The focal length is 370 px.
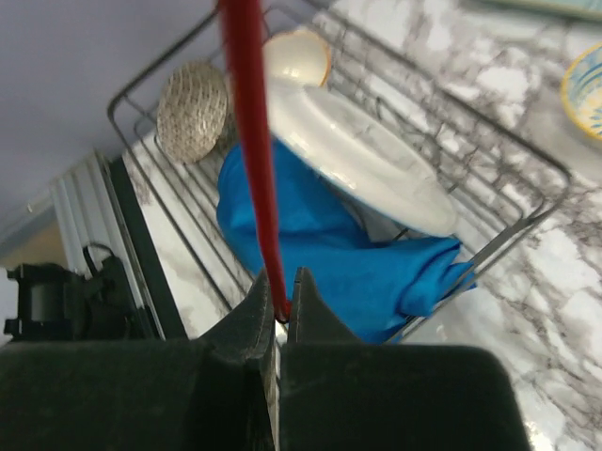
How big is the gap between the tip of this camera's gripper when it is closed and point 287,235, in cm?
15.6

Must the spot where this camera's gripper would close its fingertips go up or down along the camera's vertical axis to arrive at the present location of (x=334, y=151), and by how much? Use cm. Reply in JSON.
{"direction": "up", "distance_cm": 6.8}

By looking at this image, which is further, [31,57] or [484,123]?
[31,57]

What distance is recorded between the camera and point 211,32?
512mm

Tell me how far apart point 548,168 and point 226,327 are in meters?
0.386

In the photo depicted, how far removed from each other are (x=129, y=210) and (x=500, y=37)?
0.524 metres

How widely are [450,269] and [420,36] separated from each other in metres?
0.334

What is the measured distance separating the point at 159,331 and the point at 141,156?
261mm

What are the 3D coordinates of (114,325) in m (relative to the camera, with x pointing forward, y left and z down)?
(0.415, 0.214, 0.111)

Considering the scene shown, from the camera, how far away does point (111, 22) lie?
44.5cm

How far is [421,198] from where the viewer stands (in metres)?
0.253

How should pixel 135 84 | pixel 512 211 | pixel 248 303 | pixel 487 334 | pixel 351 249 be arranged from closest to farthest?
1. pixel 248 303
2. pixel 351 249
3. pixel 487 334
4. pixel 512 211
5. pixel 135 84

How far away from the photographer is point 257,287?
0.119m

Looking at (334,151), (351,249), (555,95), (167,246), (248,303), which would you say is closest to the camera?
(248,303)

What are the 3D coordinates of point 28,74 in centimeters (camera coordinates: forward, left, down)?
(44.5, 33.5, -18.7)

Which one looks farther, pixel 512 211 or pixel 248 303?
pixel 512 211

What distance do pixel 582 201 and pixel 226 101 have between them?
0.371m

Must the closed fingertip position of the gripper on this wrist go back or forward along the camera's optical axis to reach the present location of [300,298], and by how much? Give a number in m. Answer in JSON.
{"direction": "back", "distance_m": 0.043}

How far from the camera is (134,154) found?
49.5 cm

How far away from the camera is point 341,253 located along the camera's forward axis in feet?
0.857

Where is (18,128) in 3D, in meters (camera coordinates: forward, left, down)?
(0.488, 0.382, -0.133)

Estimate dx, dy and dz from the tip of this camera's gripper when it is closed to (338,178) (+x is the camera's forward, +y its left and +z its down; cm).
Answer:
(7.7, -2.7, -5.0)

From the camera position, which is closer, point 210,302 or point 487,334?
point 487,334

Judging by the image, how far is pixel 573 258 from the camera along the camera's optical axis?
327 mm

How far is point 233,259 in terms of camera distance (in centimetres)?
43.4

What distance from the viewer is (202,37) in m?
0.511

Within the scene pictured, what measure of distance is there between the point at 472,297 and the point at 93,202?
1.697 feet
